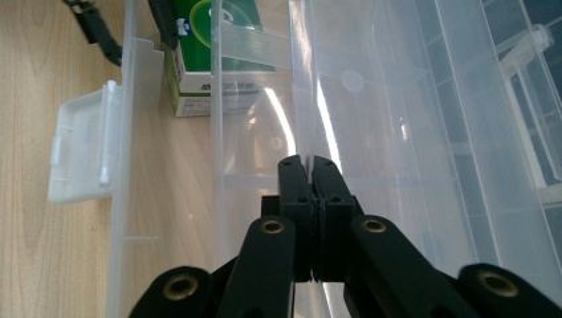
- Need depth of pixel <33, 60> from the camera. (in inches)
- In this image, the depth of pixel <33, 60> is roughly 9.5in.
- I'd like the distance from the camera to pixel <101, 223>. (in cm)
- The depth of pixel <101, 223> is 22.9cm.
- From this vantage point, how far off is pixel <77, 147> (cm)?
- The distance from the camera to pixel <77, 147> is 18.2cm.
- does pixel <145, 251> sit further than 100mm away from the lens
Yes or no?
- Yes
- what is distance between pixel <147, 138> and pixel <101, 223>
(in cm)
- The real-world distance between pixel <147, 138> and pixel <101, 223> is approximately 8.1cm.
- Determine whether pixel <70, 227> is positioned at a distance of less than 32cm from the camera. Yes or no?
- Yes
